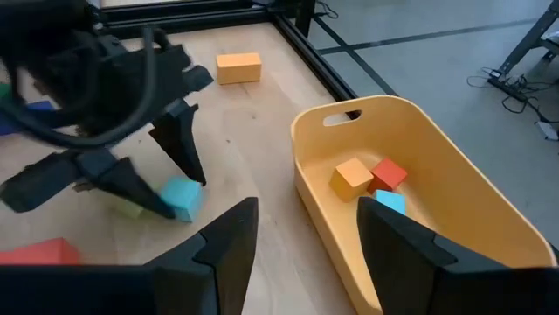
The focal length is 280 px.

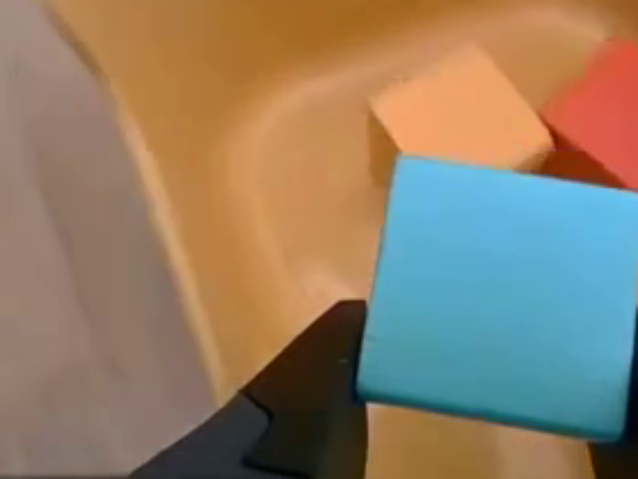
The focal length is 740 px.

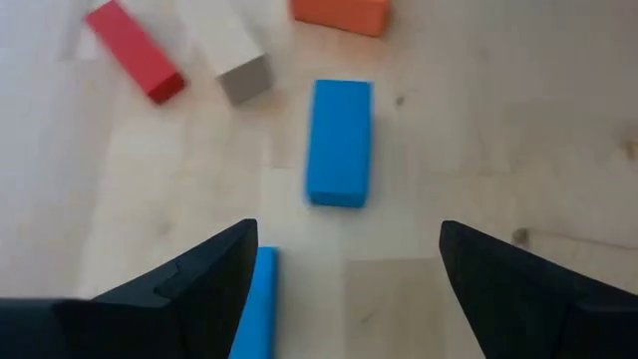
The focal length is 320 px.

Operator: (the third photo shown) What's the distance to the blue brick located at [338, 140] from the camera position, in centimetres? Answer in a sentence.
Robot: In camera coordinates, the blue brick located at [338, 140] has a depth of 14.7 cm.
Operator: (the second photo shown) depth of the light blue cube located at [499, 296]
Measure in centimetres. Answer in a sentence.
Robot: Judging by eye, the light blue cube located at [499, 296] is 8.2 cm from the camera.
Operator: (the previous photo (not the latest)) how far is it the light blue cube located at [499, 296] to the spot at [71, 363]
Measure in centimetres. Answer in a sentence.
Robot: The distance from the light blue cube located at [499, 296] to the spot at [71, 363] is 12.4 cm.
